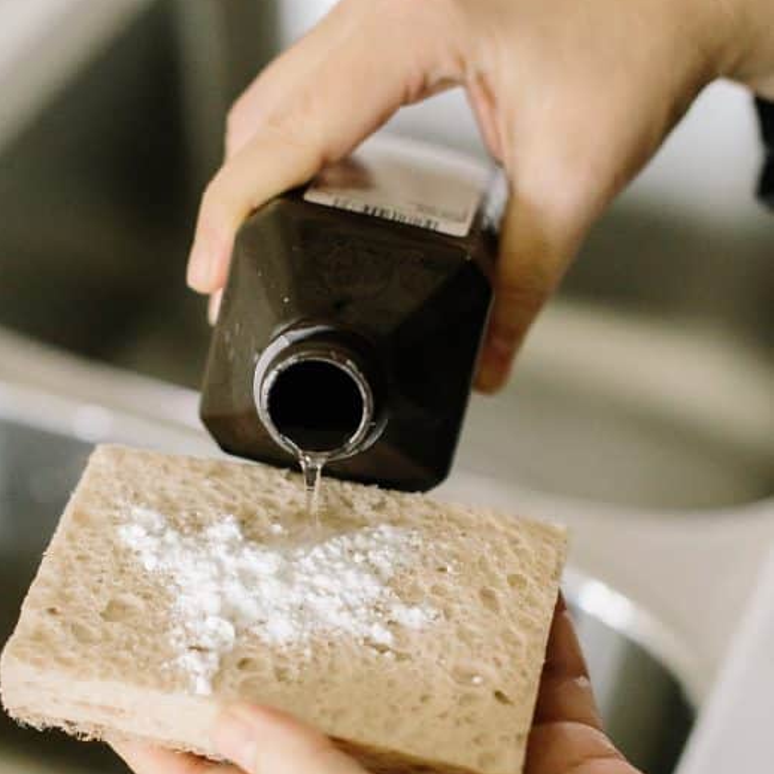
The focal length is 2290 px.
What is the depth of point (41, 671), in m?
0.580
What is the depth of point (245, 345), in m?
0.584
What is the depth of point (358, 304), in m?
0.568
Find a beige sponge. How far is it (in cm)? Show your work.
Location: (288, 615)
Opposite edges: (32, 588), (540, 647)
Apparent size = √((540 - 32)² + (647 - 588)²) = 511 px
Physical size ≈ 13.3 cm
Distance from the camera = focal length × physical size / apparent size = 2290 × 13.3 / 511 = 59.6 cm
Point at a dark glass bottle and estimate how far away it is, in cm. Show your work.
Location: (357, 318)
Opposite edges: (287, 464), (440, 149)
Apparent size = √((440 - 287)² + (464 - 149)²) = 350 px
Physical size ≈ 8.9 cm
Distance from the camera = focal length × physical size / apparent size = 2290 × 8.9 / 350 = 58.2 cm
